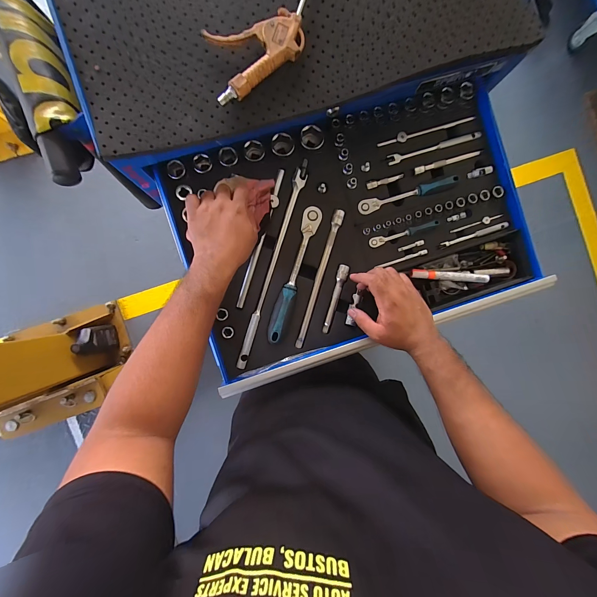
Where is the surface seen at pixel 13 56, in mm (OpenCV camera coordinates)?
(-407, -345, 392)

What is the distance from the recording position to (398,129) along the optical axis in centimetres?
49.5

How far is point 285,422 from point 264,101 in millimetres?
455

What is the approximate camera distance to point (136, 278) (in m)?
1.537

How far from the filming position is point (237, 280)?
1.530ft

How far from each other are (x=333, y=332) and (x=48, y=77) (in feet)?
1.920

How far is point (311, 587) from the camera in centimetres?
15.5

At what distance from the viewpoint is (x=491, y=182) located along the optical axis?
1.643ft

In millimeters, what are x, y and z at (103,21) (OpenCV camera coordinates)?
(-274, -389, 386)

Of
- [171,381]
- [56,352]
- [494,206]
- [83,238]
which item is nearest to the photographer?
[171,381]

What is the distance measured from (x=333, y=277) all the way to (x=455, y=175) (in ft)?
0.943

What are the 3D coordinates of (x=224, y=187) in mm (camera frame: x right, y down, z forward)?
(-113, -170, 421)

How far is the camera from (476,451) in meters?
0.343

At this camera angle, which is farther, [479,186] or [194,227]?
[479,186]

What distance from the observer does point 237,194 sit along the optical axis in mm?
421

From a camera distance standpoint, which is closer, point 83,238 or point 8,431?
point 8,431

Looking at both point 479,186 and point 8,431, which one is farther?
point 8,431

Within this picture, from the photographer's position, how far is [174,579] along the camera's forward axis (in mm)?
175

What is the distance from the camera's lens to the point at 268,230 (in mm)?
476

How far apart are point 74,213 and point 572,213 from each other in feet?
8.680

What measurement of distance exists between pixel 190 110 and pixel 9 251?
1621 mm

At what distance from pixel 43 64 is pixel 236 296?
45.0 cm

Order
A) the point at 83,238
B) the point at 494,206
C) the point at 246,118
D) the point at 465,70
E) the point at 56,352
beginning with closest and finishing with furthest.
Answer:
the point at 246,118, the point at 465,70, the point at 494,206, the point at 56,352, the point at 83,238
